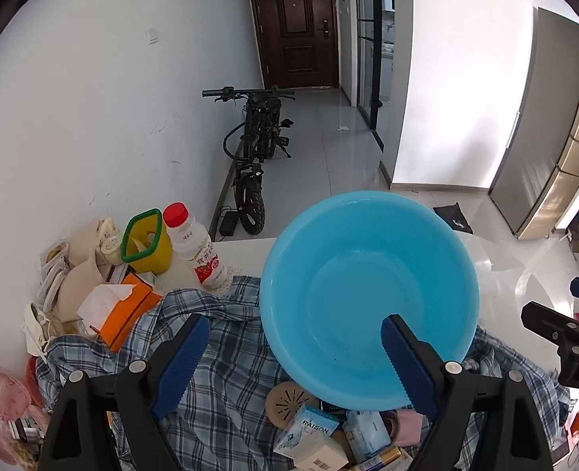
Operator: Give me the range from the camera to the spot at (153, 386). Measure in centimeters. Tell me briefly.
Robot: From the viewpoint of this photo, the spot at (153, 386) is 6.1 centimeters away.
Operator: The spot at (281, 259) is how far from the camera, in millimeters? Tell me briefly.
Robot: From the viewpoint of this photo, the spot at (281, 259) is 331 millimeters away.
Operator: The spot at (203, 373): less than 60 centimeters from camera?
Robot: Yes
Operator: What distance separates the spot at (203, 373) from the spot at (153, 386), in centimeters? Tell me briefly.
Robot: distance from the spot at (203, 373) to the spot at (153, 386) is roughly 28.6 centimeters
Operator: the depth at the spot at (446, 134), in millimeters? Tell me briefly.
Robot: The depth of the spot at (446, 134) is 1302 millimeters.
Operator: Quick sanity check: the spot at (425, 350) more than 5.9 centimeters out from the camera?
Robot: Yes
